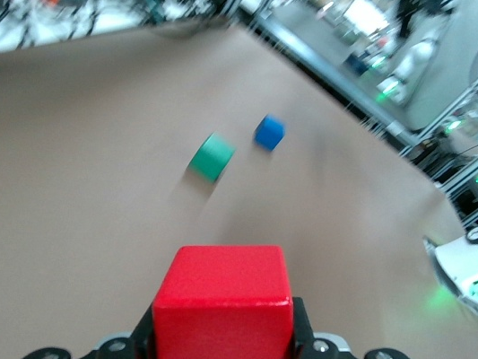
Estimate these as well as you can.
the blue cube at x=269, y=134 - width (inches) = 2.2
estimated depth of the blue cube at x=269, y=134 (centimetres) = 75.2
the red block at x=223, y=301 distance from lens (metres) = 0.118
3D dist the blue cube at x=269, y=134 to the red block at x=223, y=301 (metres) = 0.653
